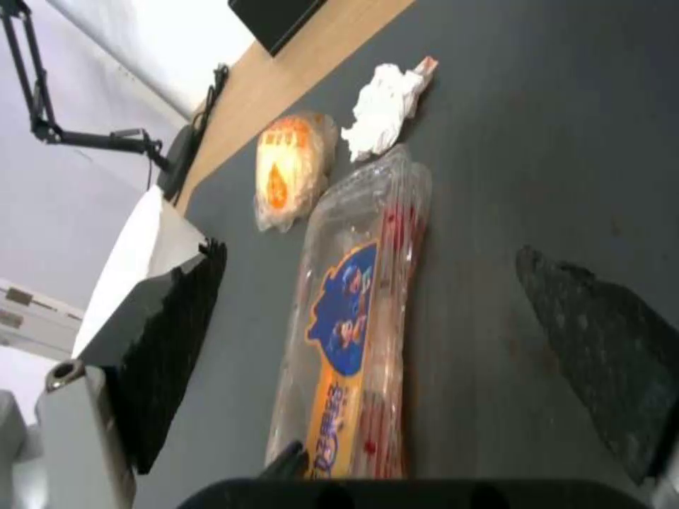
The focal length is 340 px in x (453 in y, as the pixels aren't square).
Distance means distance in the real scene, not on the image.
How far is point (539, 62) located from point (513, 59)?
0.019m

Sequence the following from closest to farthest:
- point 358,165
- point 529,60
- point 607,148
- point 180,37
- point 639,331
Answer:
point 639,331 → point 607,148 → point 529,60 → point 358,165 → point 180,37

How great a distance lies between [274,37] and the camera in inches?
22.60

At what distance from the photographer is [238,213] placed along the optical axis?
18.35 inches

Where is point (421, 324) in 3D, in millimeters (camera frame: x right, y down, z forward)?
(52, 34, 219)

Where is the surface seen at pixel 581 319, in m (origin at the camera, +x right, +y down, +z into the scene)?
(0.064, 0.013, 0.091)

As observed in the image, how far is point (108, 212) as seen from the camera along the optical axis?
1.078 m

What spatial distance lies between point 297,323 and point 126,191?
3.791 ft

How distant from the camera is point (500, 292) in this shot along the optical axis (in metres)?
0.192

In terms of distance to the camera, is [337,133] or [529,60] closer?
[529,60]

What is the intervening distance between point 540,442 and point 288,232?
0.265 m

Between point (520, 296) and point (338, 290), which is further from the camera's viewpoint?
point (338, 290)

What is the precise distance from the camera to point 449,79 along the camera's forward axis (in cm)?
27.4

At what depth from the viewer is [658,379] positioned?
0.071 meters

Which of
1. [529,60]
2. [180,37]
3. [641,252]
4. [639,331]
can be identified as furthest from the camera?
[180,37]

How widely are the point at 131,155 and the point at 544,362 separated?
121.6 centimetres

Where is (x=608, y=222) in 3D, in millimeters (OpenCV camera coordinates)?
(131, -12, 167)

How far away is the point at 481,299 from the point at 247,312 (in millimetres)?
249

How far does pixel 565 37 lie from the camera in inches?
8.52

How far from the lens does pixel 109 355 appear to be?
2.96 inches

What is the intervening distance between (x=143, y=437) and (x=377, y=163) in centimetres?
21.1

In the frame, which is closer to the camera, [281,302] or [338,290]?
[338,290]

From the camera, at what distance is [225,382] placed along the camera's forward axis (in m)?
0.354
